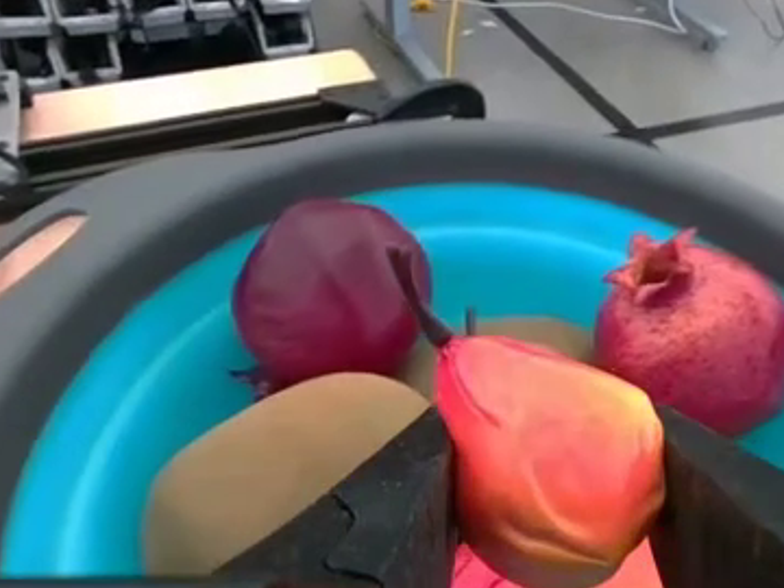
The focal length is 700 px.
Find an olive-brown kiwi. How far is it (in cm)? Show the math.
Position in the image: (268, 482)
Opposite edges: (144, 543), (398, 382)
Size in the image = sqrt((398 - 144)^2 + (543 - 382)^2) = 301 px
Real size: about 5.9 cm
Depth = focal length * real size / size in the image = 700 * 5.9 / 301 = 13.7 cm
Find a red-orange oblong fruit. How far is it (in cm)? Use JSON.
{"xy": [547, 451], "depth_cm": 8.7}
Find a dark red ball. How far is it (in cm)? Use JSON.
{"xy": [321, 290], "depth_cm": 15.0}
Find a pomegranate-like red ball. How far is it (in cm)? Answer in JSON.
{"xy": [693, 329], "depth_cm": 15.0}
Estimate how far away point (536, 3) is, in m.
2.714
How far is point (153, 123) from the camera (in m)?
0.563
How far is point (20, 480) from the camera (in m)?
0.128
